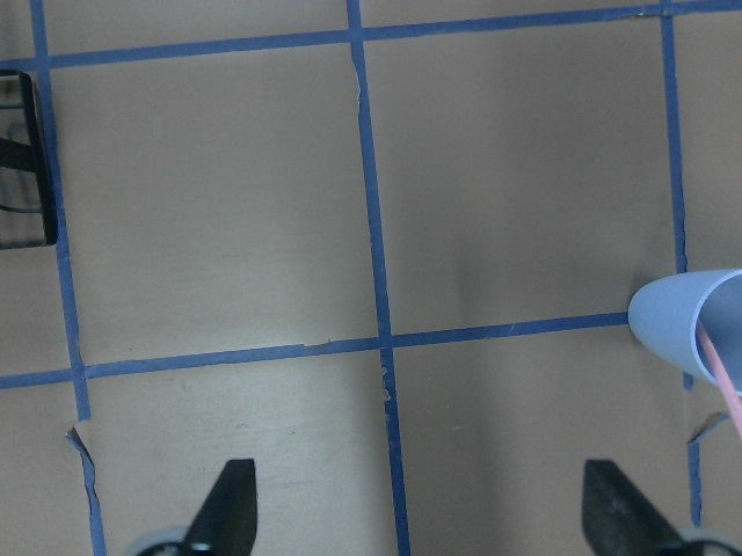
1. how far in front of the tool tip is the pink chopstick, along the approach
17.5 cm
2. State the lateral offset of the pink chopstick with respect to the gripper tips.
Right 20.9 cm
